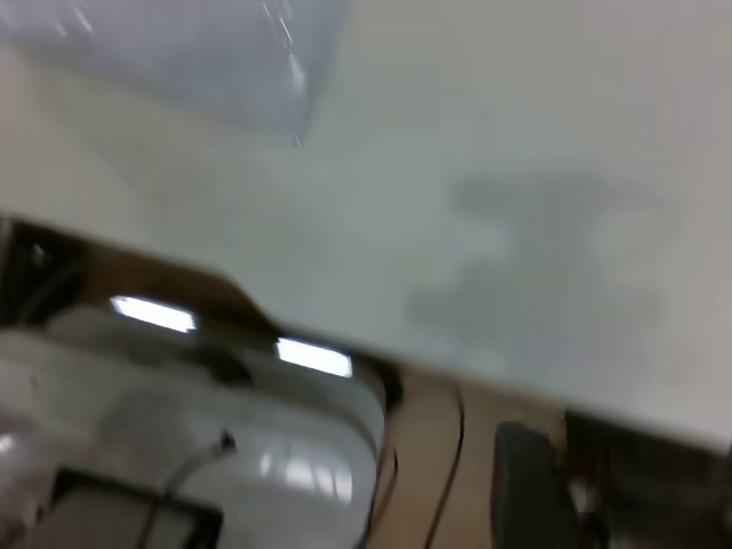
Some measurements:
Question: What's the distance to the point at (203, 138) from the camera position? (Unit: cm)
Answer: ~47.7 centimetres

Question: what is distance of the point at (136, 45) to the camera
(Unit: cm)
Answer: ~47.3 centimetres

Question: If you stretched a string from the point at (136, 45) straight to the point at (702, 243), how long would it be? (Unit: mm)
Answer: ~399 millimetres

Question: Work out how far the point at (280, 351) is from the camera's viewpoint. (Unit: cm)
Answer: ~101.9 centimetres

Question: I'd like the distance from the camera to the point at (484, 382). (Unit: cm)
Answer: ~48.7 centimetres

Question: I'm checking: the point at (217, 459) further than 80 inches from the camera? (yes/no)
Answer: no

